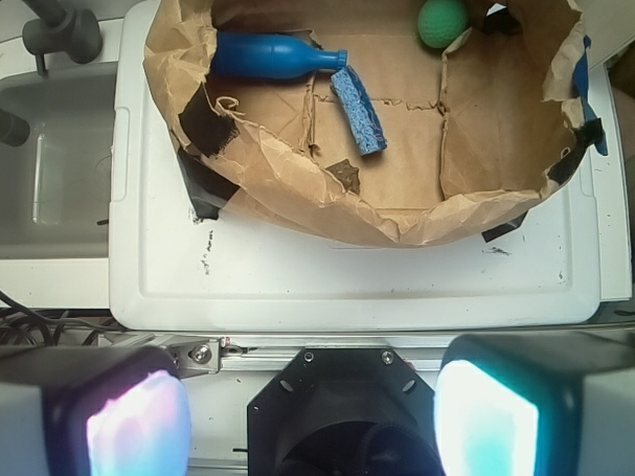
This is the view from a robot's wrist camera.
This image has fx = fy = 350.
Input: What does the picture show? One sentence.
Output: An open brown paper bag holding a blue bottle, a blue sponge-like block and a green ball sits on a white surface beside a grey sink, with gripper parts at the bottom edge.
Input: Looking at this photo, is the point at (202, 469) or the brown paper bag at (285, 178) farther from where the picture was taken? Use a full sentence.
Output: Between the point at (202, 469) and the brown paper bag at (285, 178), the greater distance from the camera belongs to the point at (202, 469).
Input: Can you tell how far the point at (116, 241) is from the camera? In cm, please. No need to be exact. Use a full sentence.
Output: The point at (116, 241) is at a depth of 28 cm.
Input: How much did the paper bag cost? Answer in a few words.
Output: Can't tell from the photo.
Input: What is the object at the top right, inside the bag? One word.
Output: Ball
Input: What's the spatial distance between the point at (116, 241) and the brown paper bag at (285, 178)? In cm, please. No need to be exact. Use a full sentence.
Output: The distance from the point at (116, 241) to the brown paper bag at (285, 178) is 19 cm.
